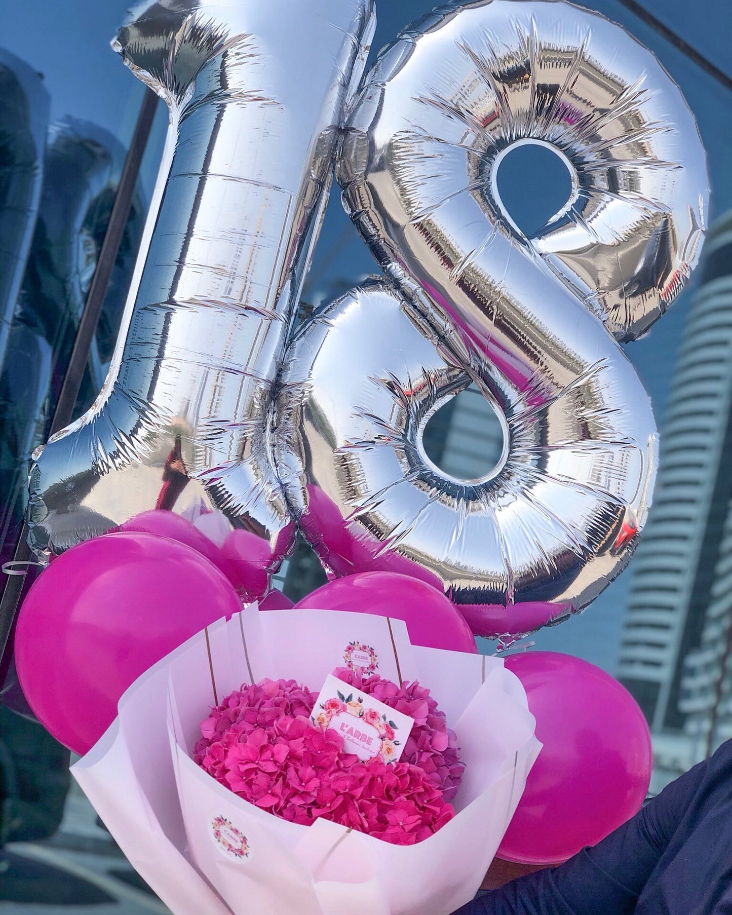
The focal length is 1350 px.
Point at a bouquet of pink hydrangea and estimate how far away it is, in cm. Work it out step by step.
Position in the image: (322, 765)
Edge pixels: (201, 732), (459, 782)
Apparent size = √((459 - 201)² + (782 - 732)²) = 263 px
Physical size ≈ 25.0 cm
Distance = focal length · physical size / apparent size = 1350 · 25.0 / 263 = 128.3 cm
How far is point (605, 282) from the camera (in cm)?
198.4
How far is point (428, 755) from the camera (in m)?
1.313
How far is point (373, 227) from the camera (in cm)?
195.6
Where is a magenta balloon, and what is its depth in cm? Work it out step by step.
Position in the image: (109, 626)
Edge pixels: (28, 701), (191, 549)
Apparent size = √((191 - 28)² + (701 - 549)²) = 223 px
Physical size ≈ 26.5 cm
Distance = focal length · physical size / apparent size = 1350 · 26.5 / 223 = 160.4 cm
